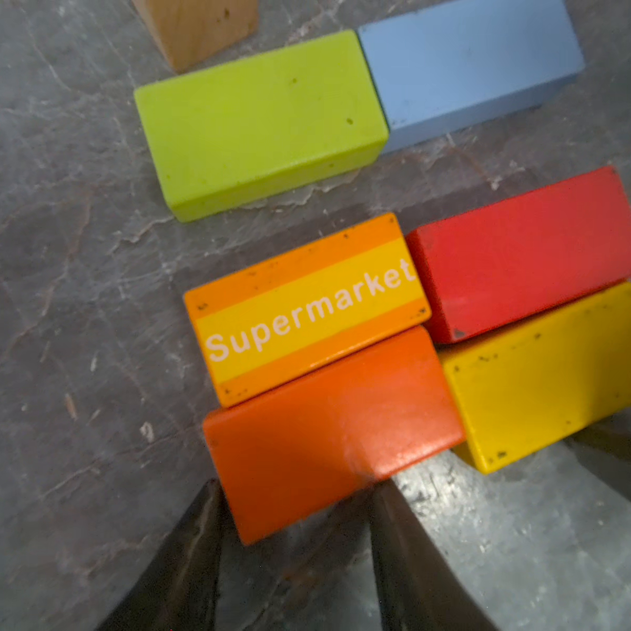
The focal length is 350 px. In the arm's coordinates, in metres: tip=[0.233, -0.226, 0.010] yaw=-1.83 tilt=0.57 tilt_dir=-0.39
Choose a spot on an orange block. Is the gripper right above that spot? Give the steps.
Orange block: at (331, 431)
Going straight down, the gripper lands at: (295, 504)
Gap right in the image ≈ 0.008 m
Gap up in the image ≈ 0.021 m
Image right, in the arm's axes = (cos(yaw), sin(yaw)) = (cos(-1.83), sin(-1.83)) = (-0.256, -0.967)
Image up, in the arm's axes = (-sin(yaw), cos(yaw)) = (0.967, -0.256)
Move = gap right * image right + gap up * image up = 0.008 * (-0.256, -0.967) + 0.021 * (0.967, -0.256) = (0.018, -0.013) m
Goal = tip + move = (0.233, -0.226) + (0.018, -0.013) = (0.251, -0.239) m
Length of the move = sqrt(0.018^2 + (-0.013)^2) = 0.022 m
Lined up (within 0.02 m)? 0.022 >= 0.02, so no
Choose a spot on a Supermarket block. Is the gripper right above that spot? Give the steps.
Supermarket block: at (307, 308)
Going straight down, the gripper lands at: (295, 504)
Gap right in the image ≈ 0.003 m
Gap up in the image ≈ 0.048 m
Image right, in the arm's axes = (cos(yaw), sin(yaw)) = (cos(-1.83), sin(-1.83)) = (-0.256, -0.967)
Image up, in the arm's axes = (-sin(yaw), cos(yaw)) = (0.967, -0.256)
Move = gap right * image right + gap up * image up = 0.003 * (-0.256, -0.967) + 0.048 * (0.967, -0.256) = (0.046, -0.015) m
Goal = tip + move = (0.233, -0.226) + (0.046, -0.015) = (0.279, -0.241) m
Length of the move = sqrt(0.046^2 + (-0.015)^2) = 0.048 m
Lined up (within 0.02 m)? 0.048 >= 0.02, so no
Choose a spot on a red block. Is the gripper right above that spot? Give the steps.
Red block: at (528, 251)
Going straight down, the gripper lands at: (295, 504)
Gap right in the image ≈ 0.062 m
Gap up in the image ≈ 0.063 m
Image right, in the arm's axes = (cos(yaw), sin(yaw)) = (cos(-1.83), sin(-1.83)) = (-0.256, -0.967)
Image up, in the arm's axes = (-sin(yaw), cos(yaw)) = (0.967, -0.256)
Move = gap right * image right + gap up * image up = 0.062 * (-0.256, -0.967) + 0.063 * (0.967, -0.256) = (0.045, -0.076) m
Goal = tip + move = (0.233, -0.226) + (0.045, -0.076) = (0.278, -0.302) m
Length of the move = sqrt(0.045^2 + (-0.076)^2) = 0.088 m
Lined up (within 0.02 m)? 0.088 >= 0.02, so no
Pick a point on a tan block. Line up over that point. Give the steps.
Tan block: at (200, 27)
Going straight down, the gripper lands at: (295, 504)
Gap right in the image ≈ -0.026 m
Gap up in the image ≈ 0.119 m
Image right, in the arm's axes = (cos(yaw), sin(yaw)) = (cos(-1.83), sin(-1.83)) = (-0.256, -0.967)
Image up, in the arm's axes = (-sin(yaw), cos(yaw)) = (0.967, -0.256)
Move = gap right * image right + gap up * image up = -0.026 * (-0.256, -0.967) + 0.119 * (0.967, -0.256) = (0.122, -0.005) m
Goal = tip + move = (0.233, -0.226) + (0.122, -0.005) = (0.355, -0.231) m
Length of the move = sqrt(0.122^2 + (-0.005)^2) = 0.122 m
Lined up already (within 0.02 m)? 0.122 >= 0.02, so no
